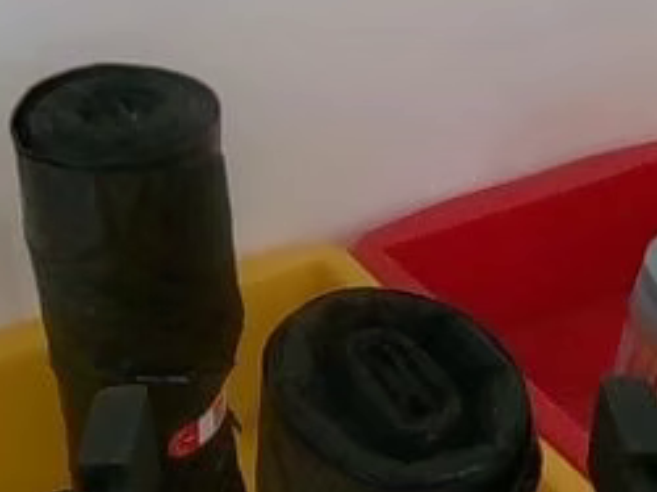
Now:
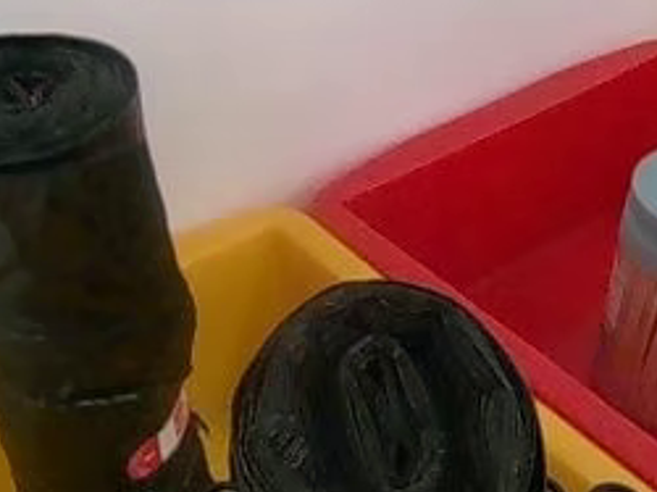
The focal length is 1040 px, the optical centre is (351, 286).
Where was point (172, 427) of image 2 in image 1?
[211, 416]
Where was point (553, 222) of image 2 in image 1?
[575, 292]
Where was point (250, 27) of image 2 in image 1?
[318, 84]
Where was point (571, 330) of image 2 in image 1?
[582, 390]
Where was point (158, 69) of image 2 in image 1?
[234, 112]
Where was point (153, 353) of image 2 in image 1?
[205, 343]
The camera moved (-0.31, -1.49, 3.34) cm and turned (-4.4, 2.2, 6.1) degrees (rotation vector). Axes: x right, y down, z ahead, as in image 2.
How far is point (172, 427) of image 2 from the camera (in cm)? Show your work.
In image 1: (211, 416)
Lens distortion: small
Without the rotation = (211, 416) rotated by (4.4, -2.2, -6.1) degrees = (182, 352)
Disparity in y = 352 - 427 = -75 px
Pixels from centre = 352 - 286 = 66 px
Depth = (focal length * move down - pixels from centre * move ahead) / disparity = (1040 * (-1.49) - 66 * 3.34) / (-75) = (-1549.6 - 220.44) / (-75) = -1770.04 / (-75) = 23.6 cm
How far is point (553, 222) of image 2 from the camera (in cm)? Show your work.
In image 1: (575, 292)
Lens distortion: small
Without the rotation = (575, 292) rotated by (4.4, -2.2, -6.1) degrees = (529, 191)
Disparity in y = 191 - 222 = -31 px
Pixels from centre = 191 - 286 = -95 px
Depth = (focal length * move down - pixels from centre * move ahead) / disparity = (1040 * (-1.49) - (-95) * 3.34) / (-31) = (-1549.6 - (-317.3)) / (-31) = -1232.3 / (-31) = 39.8 cm
